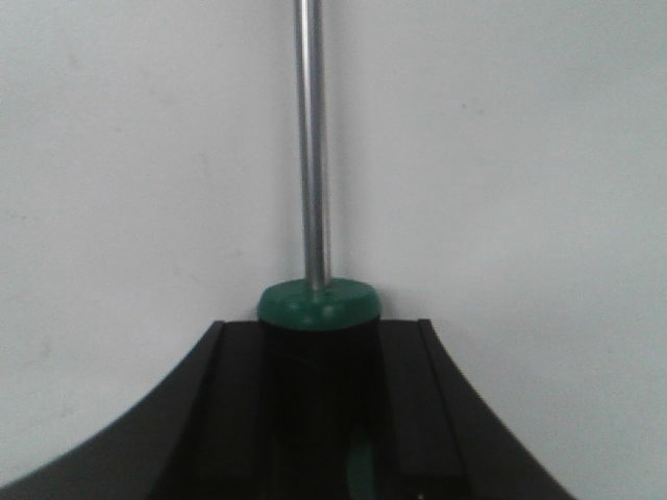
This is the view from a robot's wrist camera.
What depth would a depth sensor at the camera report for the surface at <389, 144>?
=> 12 centimetres
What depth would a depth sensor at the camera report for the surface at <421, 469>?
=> 6 centimetres
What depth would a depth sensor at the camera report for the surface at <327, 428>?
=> 10 centimetres
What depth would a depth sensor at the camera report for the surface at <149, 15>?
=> 12 centimetres
